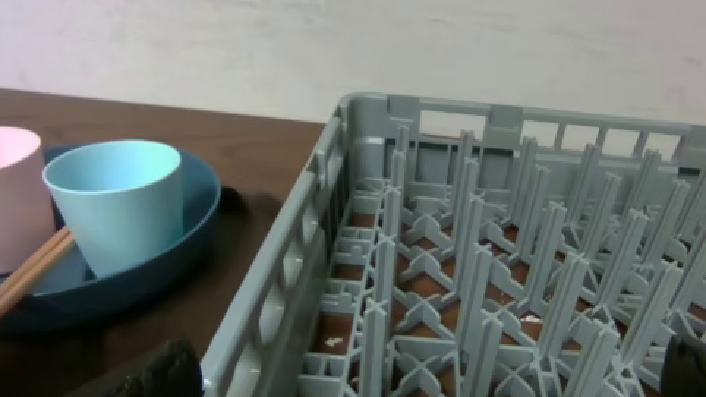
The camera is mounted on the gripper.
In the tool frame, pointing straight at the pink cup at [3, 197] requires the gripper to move down.
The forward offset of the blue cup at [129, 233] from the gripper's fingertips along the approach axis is 18.4 cm.
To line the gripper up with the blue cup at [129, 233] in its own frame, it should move 18.1 cm left and 6.7 cm down.
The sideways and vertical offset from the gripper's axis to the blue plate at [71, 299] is 19.8 cm left and 8.9 cm down.
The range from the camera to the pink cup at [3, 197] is 29.0 cm.
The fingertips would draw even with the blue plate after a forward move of 14.6 cm.
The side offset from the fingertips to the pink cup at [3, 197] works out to 25.8 cm left.
